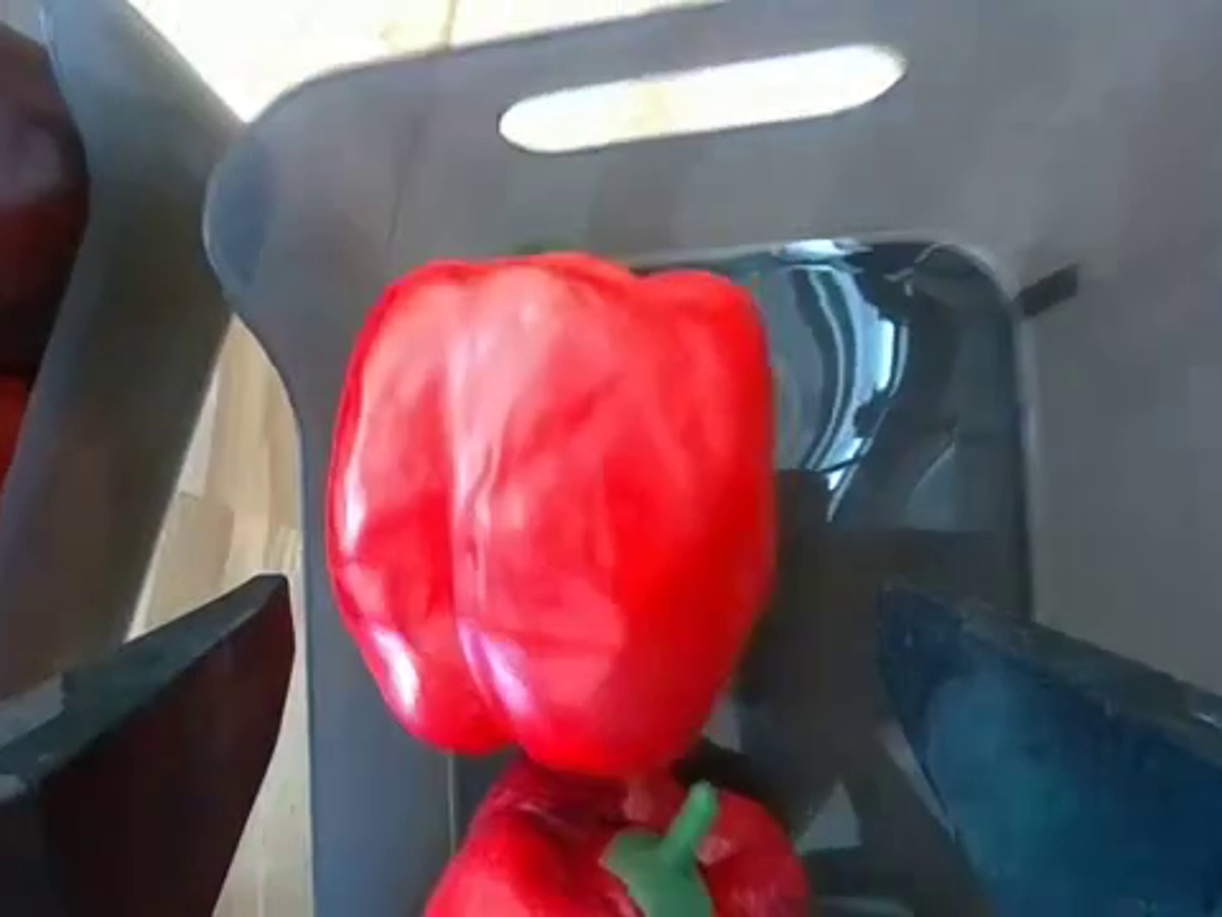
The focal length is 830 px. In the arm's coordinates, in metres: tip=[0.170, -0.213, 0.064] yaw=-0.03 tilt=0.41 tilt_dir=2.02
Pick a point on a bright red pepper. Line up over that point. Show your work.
Bright red pepper: pixel (546, 485)
Where the gripper would land: (589, 611)
Offset right in the image ≈ -0.005 m
Offset up in the image ≈ 0.017 m
Image right, in the arm's axes = (cos(yaw), sin(yaw)) = (cos(-0.03), sin(-0.03)) = (1.000, -0.030)
Image up, in the arm's axes = (-sin(yaw), cos(yaw)) = (0.030, 1.000)
Move = offset right · image right + offset up · image up = -0.005 · (1.000, -0.030) + 0.017 · (0.030, 1.000) = (-0.004, 0.017) m
Goal = tip + move = (0.170, -0.213) + (-0.004, 0.017) = (0.166, -0.196) m
Length of the move = √((-0.004)² + 0.017²) = 0.017 m
Already lined up (within 0.02 m)? 0.017 < 0.02, so yes
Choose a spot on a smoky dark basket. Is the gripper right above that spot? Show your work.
Smoky dark basket: pixel (1118, 306)
Where the gripper would land: (589, 611)
Offset right in the image ≈ 0.097 m
Offset up in the image ≈ 0.052 m
Image right, in the arm's axes = (cos(yaw), sin(yaw)) = (cos(-0.03), sin(-0.03)) = (1.000, -0.030)
Image up, in the arm's axes = (-sin(yaw), cos(yaw)) = (0.030, 1.000)
Move = offset right · image right + offset up · image up = 0.097 · (1.000, -0.030) + 0.052 · (0.030, 1.000) = (0.099, 0.049) m
Goal = tip + move = (0.170, -0.213) + (0.099, 0.049) = (0.269, -0.164) m
Length of the move = √(0.099² + 0.049²) = 0.110 m
Lined up (within 0.02 m)? 0.110 ≥ 0.02, so no
